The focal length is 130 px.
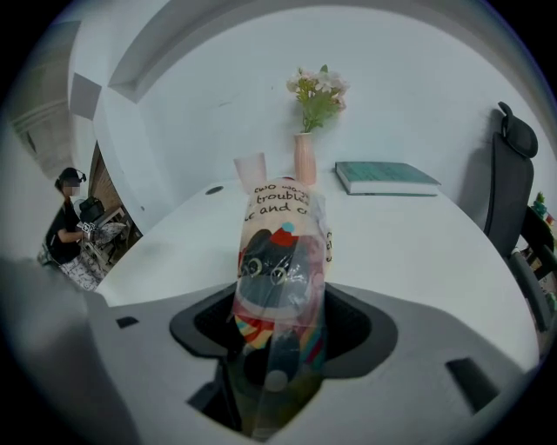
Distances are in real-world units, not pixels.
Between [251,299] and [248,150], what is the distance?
480 millimetres

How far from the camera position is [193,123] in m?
0.405

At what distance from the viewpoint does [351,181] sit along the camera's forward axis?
260 mm

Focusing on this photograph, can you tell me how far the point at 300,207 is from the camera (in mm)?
103

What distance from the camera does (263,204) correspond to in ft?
0.342

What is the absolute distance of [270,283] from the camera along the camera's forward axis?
7.8cm

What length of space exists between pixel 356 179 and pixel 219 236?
308mm

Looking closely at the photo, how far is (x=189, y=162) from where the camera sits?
517 mm

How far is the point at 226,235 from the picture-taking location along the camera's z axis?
0.226 m

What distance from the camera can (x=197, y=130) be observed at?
421mm

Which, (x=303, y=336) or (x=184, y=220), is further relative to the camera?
(x=184, y=220)

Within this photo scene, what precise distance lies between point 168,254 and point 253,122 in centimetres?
44.4

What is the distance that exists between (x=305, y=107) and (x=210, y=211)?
1.111ft

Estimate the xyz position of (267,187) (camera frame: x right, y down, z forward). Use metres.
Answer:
(-0.010, -0.029, 0.111)

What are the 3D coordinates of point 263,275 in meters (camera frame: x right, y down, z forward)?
(-0.010, 0.035, 0.081)

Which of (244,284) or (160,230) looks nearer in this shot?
(244,284)

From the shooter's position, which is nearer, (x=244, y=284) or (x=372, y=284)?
(x=244, y=284)
